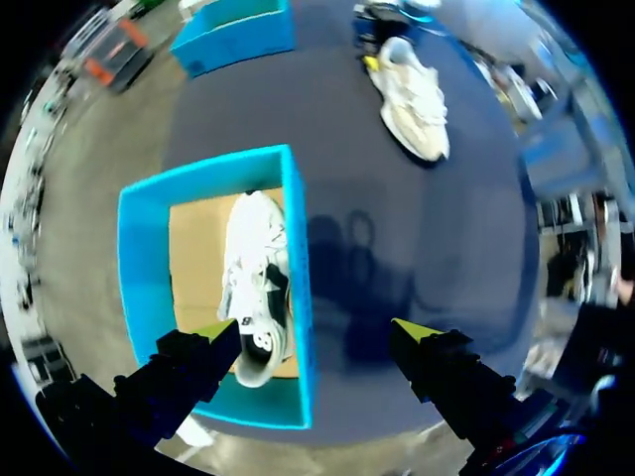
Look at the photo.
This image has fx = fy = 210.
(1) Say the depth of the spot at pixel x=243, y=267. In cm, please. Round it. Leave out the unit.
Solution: 26
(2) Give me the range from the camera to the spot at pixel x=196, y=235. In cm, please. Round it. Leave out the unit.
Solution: 36
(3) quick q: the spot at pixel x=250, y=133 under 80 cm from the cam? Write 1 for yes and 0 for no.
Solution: 1
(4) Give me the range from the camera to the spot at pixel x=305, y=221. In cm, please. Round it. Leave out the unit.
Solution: 34
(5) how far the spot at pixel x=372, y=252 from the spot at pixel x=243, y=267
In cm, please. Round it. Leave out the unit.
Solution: 21
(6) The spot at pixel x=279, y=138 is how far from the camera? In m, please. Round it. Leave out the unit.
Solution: 0.37
